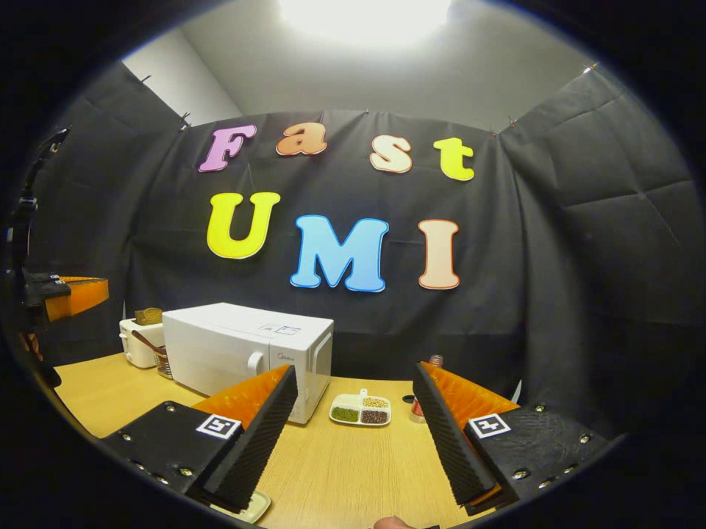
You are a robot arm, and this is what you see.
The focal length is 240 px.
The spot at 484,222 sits 89.0 centimetres from the camera.
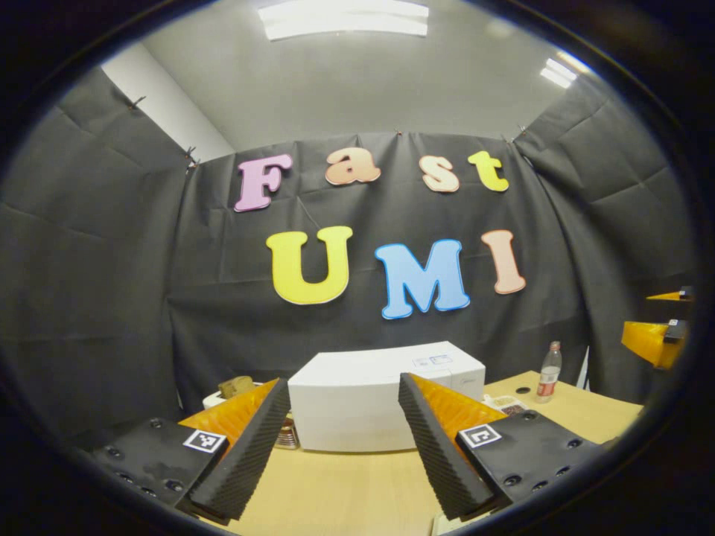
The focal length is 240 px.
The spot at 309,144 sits 117.4 centimetres from the camera.
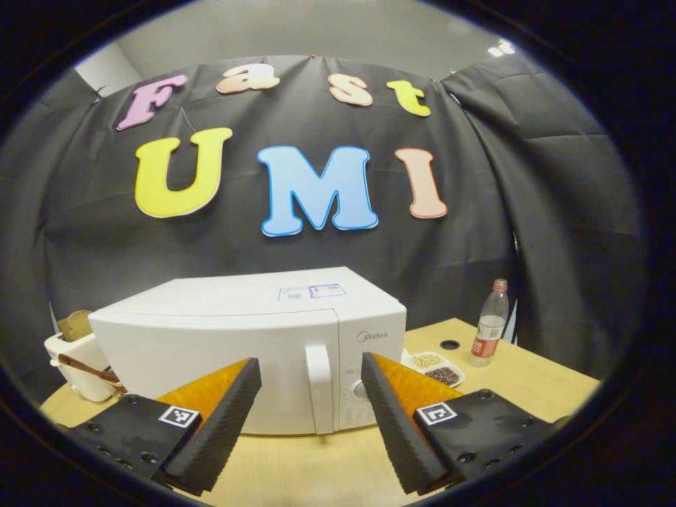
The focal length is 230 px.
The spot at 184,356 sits 18.3 centimetres from the camera.
